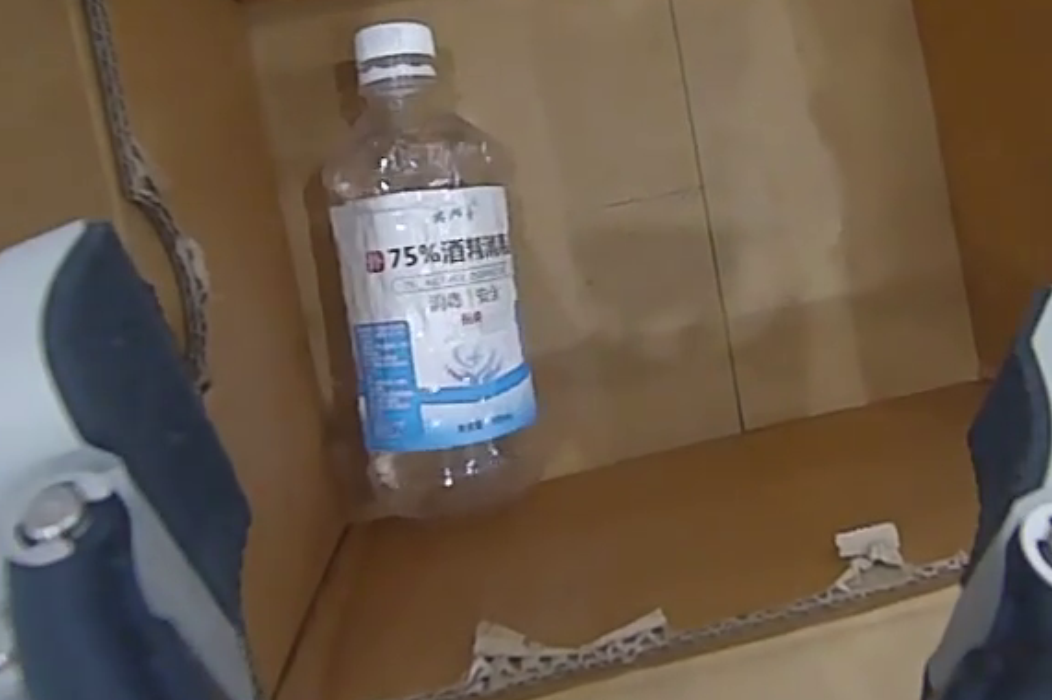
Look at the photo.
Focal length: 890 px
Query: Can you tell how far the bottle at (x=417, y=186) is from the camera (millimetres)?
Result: About 318 millimetres from the camera.
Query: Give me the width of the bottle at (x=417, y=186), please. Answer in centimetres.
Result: Somewhere near 6.2 centimetres.
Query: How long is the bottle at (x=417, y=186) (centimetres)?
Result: around 18.0 centimetres
